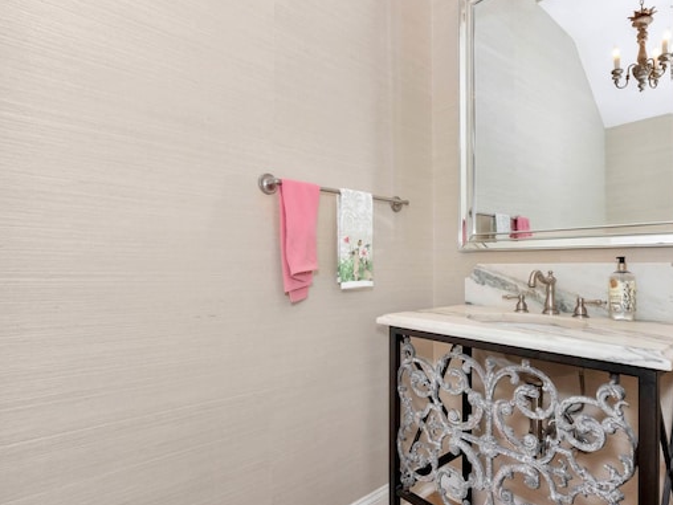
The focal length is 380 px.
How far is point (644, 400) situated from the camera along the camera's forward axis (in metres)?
0.70

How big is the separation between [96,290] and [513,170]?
4.61 feet

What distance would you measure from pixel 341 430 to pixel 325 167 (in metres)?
0.94

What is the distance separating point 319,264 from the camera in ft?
4.35

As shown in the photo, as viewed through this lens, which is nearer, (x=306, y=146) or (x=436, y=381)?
(x=436, y=381)

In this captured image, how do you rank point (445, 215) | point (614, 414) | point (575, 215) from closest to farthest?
point (614, 414), point (575, 215), point (445, 215)

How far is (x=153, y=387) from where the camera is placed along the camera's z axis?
40.1 inches

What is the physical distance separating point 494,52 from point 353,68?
0.59 metres

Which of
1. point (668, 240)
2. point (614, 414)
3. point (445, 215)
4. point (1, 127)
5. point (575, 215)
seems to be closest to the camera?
point (614, 414)

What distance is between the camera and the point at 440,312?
131cm

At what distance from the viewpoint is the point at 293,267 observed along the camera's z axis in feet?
3.93

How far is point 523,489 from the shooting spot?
4.51 ft

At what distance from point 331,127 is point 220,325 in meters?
0.76

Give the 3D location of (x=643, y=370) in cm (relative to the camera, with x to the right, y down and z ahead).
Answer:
(60, 23, 69)

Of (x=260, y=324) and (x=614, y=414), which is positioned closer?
(x=614, y=414)

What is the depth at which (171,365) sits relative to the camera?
104 centimetres

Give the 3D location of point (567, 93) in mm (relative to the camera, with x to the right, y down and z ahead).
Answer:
(814, -558, 1277)

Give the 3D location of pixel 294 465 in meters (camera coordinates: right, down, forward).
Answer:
(-0.13, 0.70, 1.25)

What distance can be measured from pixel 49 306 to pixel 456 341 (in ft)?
3.21

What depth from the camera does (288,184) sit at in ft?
3.96

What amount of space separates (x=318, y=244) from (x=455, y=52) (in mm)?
1063

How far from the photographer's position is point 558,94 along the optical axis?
130 cm

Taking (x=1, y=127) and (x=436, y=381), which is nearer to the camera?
(x=1, y=127)
